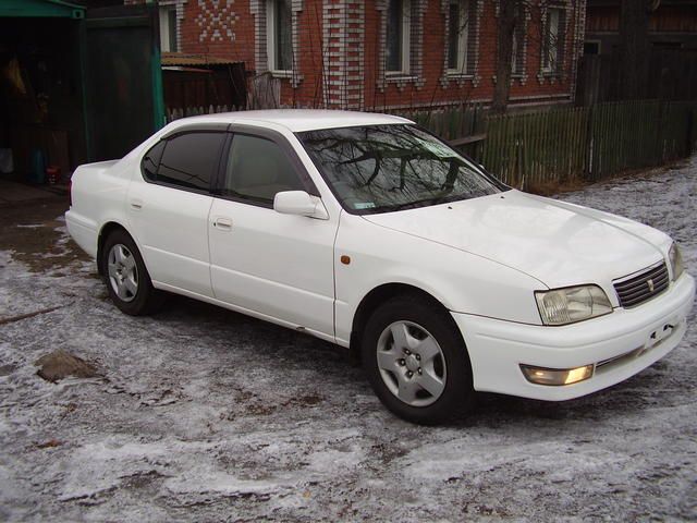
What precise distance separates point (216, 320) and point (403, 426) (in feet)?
8.07

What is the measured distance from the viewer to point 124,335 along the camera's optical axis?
19.8ft

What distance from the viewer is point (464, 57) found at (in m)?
19.1

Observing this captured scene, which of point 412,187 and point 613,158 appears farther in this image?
point 613,158

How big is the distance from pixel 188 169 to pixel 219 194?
0.47 metres

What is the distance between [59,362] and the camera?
534 centimetres

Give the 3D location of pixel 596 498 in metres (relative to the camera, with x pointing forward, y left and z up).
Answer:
(3.58, -1.09, -1.04)

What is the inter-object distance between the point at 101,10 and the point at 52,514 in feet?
28.9

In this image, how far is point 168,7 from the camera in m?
19.1

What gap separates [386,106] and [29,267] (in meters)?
9.81

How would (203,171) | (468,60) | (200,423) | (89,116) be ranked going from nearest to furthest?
(200,423), (203,171), (89,116), (468,60)

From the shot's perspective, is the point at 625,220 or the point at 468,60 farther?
the point at 468,60

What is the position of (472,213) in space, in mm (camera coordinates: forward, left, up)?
(4887, -741, 291)

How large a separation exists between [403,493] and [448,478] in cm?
25

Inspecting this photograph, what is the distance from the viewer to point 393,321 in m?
4.43

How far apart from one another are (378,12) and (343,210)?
12044 millimetres

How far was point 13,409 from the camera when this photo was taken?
4.74m

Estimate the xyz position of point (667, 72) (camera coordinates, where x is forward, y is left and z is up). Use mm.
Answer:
(20469, -8001, 4746)

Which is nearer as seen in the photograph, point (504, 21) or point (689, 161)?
point (504, 21)

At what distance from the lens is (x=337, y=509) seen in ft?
11.8

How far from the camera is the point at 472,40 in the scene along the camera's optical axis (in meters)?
19.1

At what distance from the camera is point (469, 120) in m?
10.8

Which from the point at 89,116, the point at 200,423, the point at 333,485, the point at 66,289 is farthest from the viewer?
the point at 89,116
